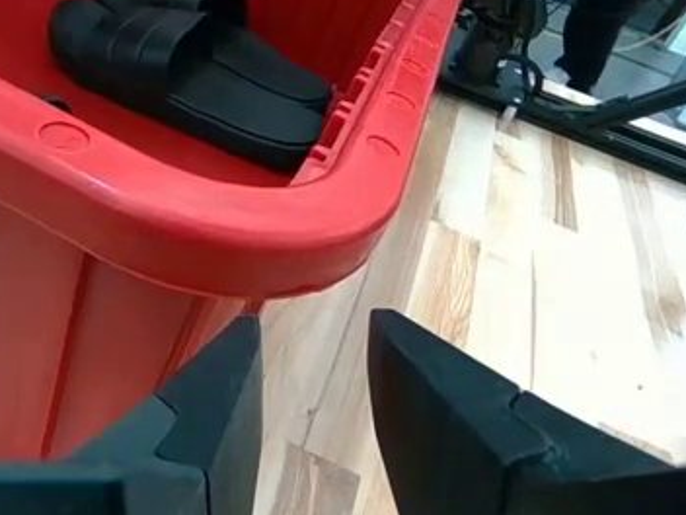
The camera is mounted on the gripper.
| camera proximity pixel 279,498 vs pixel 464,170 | pixel 279,498 |
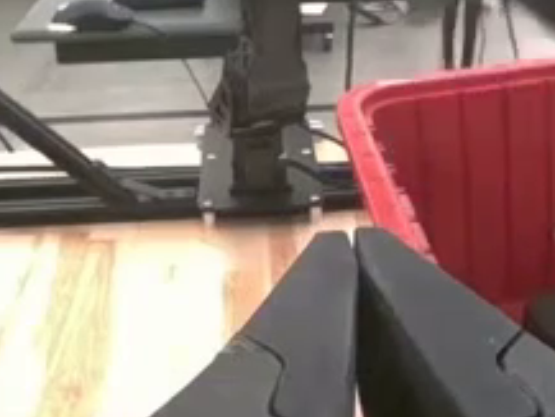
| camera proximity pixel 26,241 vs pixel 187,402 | pixel 187,402 |
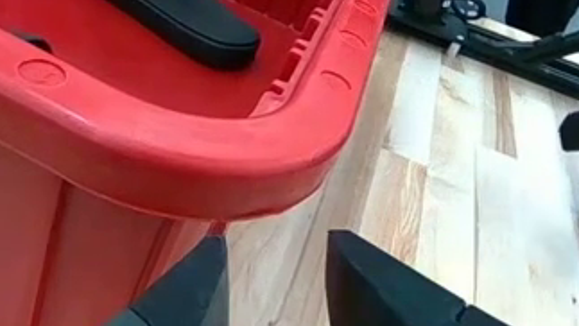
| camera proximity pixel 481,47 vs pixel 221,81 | pixel 221,81 |
